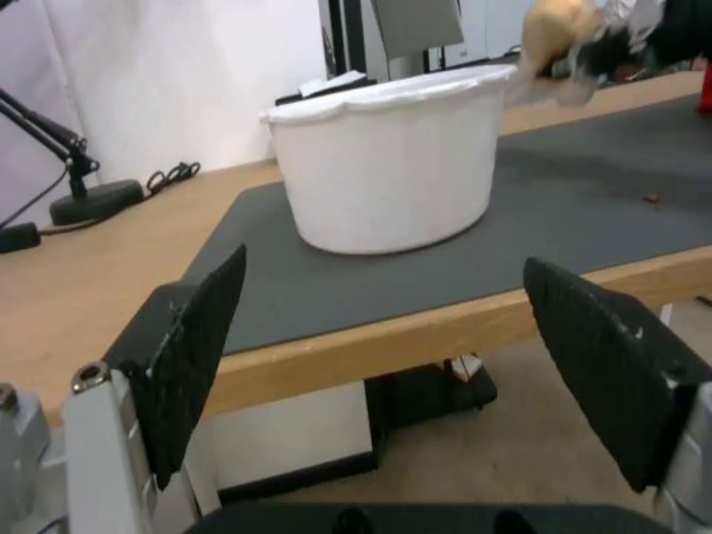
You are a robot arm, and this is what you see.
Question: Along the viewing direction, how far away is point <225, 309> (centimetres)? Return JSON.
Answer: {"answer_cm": 11.5}

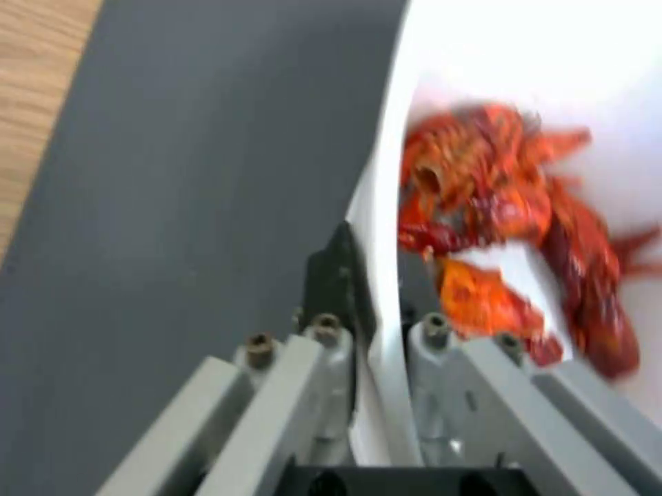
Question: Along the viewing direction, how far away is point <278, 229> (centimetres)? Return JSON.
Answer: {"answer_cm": 16.8}

